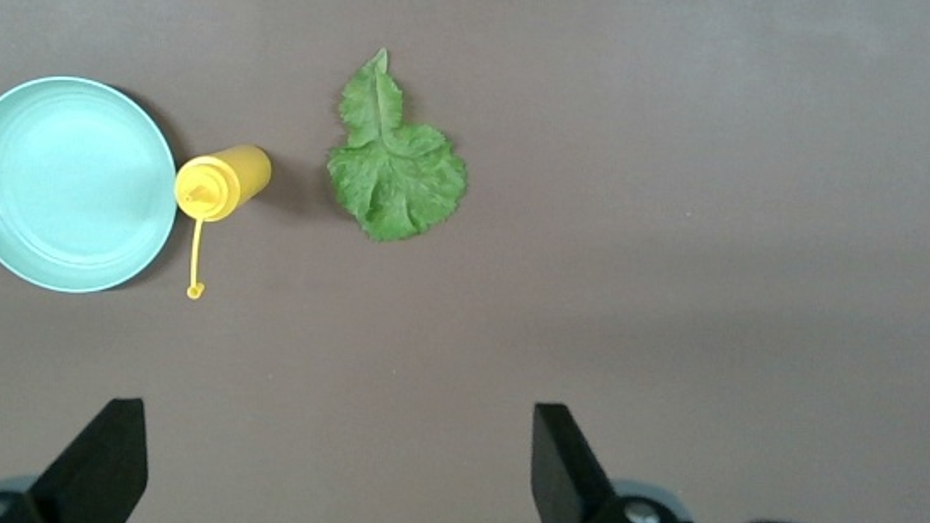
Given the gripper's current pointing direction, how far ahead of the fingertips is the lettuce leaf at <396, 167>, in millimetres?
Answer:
about 440 millimetres
